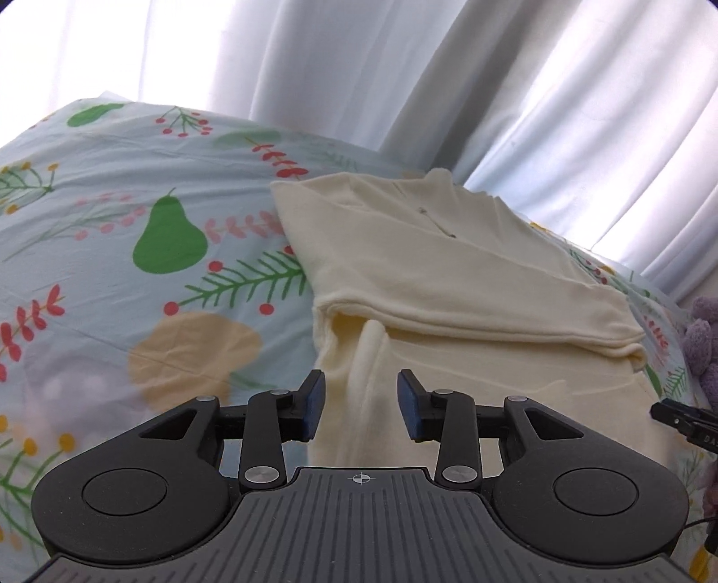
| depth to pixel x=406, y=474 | 60 mm |
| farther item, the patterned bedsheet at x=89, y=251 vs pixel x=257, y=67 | Pixel x=257, y=67 |
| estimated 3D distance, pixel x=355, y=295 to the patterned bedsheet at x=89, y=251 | 201 mm |
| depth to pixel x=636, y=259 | 565 mm |
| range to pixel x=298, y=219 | 259 mm |
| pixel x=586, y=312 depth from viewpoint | 336 mm |
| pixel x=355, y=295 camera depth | 211 mm |
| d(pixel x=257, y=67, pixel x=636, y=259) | 819 mm |
